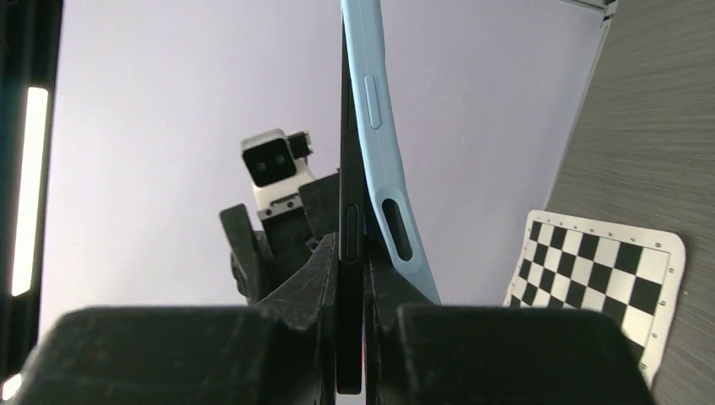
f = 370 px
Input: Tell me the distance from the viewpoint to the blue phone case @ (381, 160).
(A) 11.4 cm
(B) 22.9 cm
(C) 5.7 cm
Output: A
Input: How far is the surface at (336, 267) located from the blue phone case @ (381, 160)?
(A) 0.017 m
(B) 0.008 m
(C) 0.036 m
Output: C
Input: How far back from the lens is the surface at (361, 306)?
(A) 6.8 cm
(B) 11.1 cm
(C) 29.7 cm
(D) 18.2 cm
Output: B
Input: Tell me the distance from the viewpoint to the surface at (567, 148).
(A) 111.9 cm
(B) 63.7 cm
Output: B
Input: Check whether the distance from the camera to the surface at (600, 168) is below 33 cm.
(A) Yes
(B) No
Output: B
